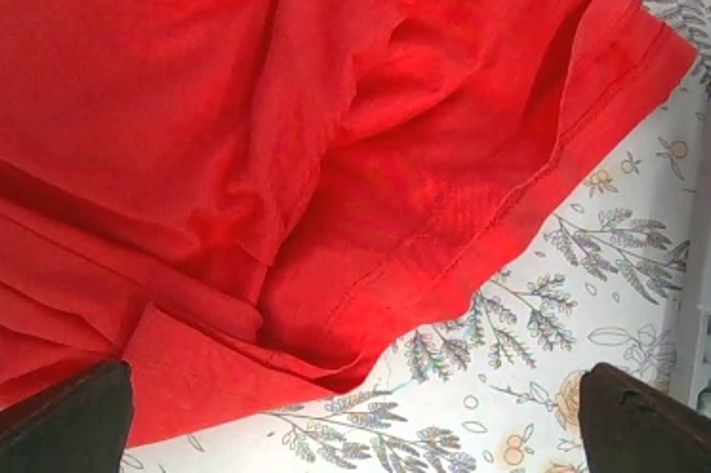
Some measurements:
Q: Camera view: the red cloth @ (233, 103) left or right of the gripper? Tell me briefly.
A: My answer: left.
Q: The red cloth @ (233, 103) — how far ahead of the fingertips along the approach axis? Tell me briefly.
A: About 141 mm.
